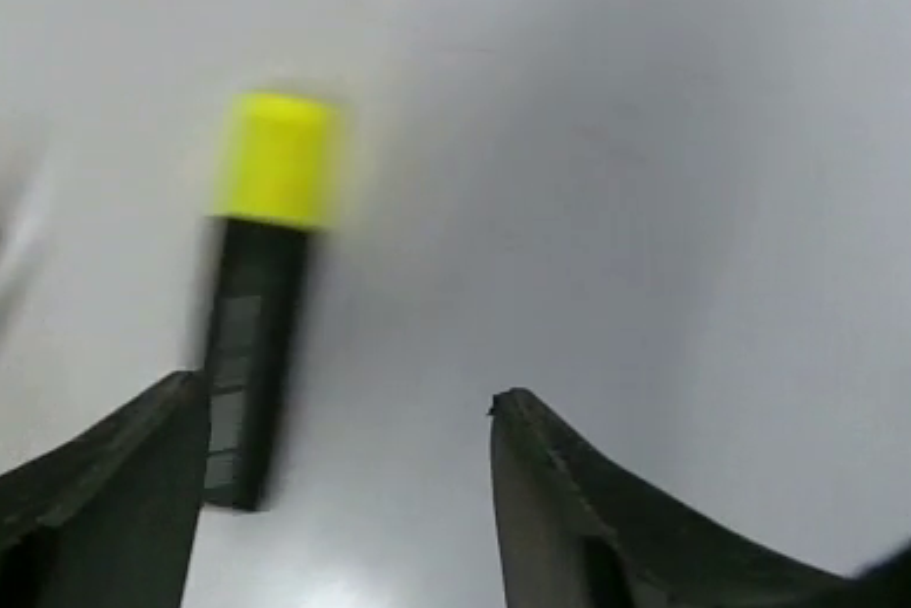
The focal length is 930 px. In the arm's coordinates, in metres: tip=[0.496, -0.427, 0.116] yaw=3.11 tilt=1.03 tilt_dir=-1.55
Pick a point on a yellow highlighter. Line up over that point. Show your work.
Yellow highlighter: pixel (261, 315)
Where the gripper would land: (391, 416)
Offset right in the image ≈ -0.032 m
Offset up in the image ≈ 0.024 m
Image right, in the arm's axes = (cos(yaw), sin(yaw)) = (cos(3.11), sin(3.11)) = (-1.000, 0.032)
Image up, in the arm's axes = (-sin(yaw), cos(yaw)) = (-0.032, -1.000)
Move = offset right * image right + offset up * image up = -0.032 * (-1.000, 0.032) + 0.024 * (-0.032, -1.000) = (0.031, -0.025) m
Goal = tip + move = (0.496, -0.427) + (0.031, -0.025) = (0.527, -0.452) m
Distance to move = sqrt(0.031^2 + (-0.025)^2) = 0.040 m
Lined up to begin with (within 0.02 m)? 0.040 >= 0.02, so no
